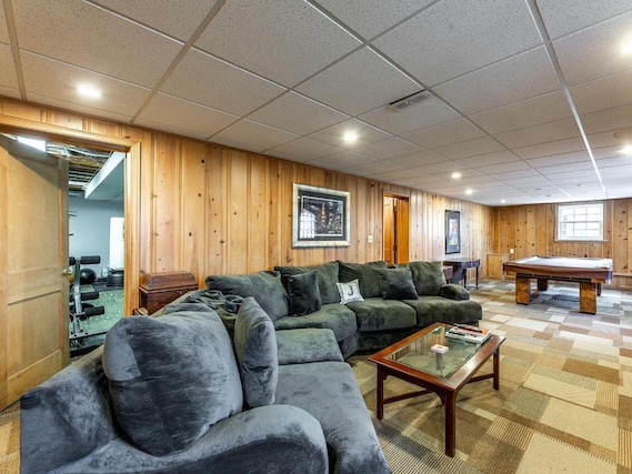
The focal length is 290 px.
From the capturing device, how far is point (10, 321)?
7.82 feet

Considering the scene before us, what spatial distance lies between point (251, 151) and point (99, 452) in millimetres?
3109

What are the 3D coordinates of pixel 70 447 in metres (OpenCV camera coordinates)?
(-0.73, 0.63, 0.91)

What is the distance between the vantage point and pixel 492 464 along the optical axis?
5.23 ft

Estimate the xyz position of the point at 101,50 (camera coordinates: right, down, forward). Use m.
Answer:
(-1.14, -1.00, 1.62)

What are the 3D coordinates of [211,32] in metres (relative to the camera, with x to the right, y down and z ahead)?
(-0.51, -1.01, 1.46)

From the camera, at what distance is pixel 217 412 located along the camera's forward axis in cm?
107

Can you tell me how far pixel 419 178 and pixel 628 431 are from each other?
3860 mm

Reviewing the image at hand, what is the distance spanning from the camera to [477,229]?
8210 millimetres

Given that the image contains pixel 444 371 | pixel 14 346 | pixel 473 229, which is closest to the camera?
pixel 444 371

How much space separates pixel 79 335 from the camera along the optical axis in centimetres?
360

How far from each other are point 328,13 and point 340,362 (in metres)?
1.97

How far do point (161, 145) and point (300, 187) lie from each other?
172 centimetres

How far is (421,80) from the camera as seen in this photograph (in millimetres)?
1842

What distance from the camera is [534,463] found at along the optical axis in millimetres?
1588

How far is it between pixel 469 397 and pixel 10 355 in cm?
361

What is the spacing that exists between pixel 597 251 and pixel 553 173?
468 centimetres

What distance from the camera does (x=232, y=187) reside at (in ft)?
11.2

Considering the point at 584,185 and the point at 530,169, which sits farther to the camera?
the point at 584,185

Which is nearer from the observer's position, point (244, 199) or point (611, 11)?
point (611, 11)

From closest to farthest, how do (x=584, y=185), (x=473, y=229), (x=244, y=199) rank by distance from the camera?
(x=244, y=199) < (x=584, y=185) < (x=473, y=229)

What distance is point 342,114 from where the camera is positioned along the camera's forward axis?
2.42m
